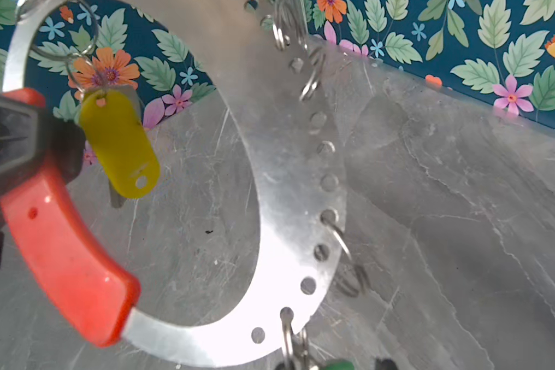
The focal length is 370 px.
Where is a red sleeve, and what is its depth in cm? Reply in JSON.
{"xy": [68, 249], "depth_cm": 9.6}
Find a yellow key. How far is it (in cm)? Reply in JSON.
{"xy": [122, 147], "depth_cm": 13.9}
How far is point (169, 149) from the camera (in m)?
0.570
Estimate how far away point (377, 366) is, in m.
0.091
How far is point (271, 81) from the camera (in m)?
0.099
